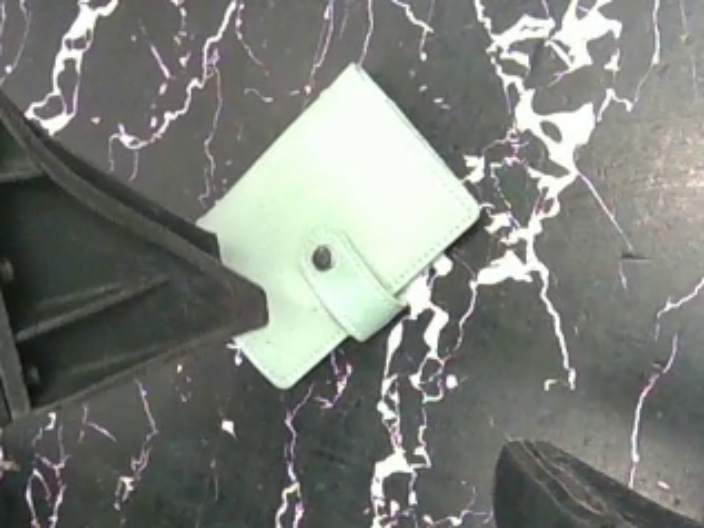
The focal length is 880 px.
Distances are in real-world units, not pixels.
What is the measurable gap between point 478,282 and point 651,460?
0.084 metres

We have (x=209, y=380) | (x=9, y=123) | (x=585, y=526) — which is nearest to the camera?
(x=585, y=526)

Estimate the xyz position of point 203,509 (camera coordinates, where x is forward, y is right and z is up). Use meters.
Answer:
(0.362, -0.064, -0.105)

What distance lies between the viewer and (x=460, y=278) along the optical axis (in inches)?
12.71

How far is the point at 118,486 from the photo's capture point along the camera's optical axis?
38.0 cm

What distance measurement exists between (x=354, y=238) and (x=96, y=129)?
144 millimetres

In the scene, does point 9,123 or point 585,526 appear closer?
point 585,526

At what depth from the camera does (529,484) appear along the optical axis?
0.415 feet

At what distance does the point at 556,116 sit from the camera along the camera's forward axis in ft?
1.024

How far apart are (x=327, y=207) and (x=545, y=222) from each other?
0.078m

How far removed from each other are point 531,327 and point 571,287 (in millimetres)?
19

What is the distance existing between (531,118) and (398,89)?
0.052m

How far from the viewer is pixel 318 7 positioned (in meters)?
0.351

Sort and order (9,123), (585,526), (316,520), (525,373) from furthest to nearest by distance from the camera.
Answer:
(316,520) > (525,373) > (9,123) > (585,526)

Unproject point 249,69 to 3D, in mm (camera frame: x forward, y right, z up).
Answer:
(362, -42, 78)

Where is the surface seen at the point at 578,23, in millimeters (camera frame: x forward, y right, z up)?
(311, 76, 81)

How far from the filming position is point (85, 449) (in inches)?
15.28

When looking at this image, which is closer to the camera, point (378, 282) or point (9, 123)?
point (9, 123)

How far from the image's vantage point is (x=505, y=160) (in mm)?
318

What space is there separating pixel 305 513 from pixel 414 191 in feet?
0.440

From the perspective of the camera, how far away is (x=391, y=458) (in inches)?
12.97

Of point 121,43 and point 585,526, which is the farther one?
point 121,43

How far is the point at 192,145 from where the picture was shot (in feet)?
1.220
